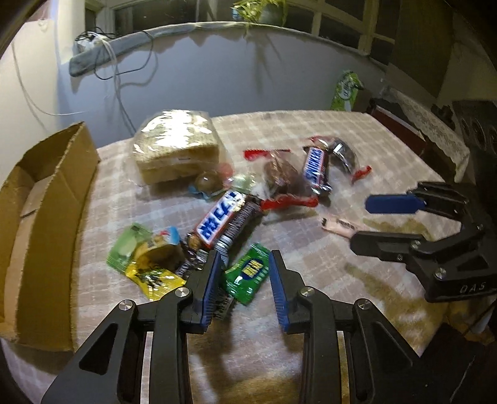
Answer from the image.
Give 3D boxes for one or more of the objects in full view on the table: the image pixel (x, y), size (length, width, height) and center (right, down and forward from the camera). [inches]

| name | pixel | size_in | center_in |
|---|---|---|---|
| red clear snack package | [284, 186] | [2.7, 2.0, 1.1] | [1.1, -0.8, 7.0] |

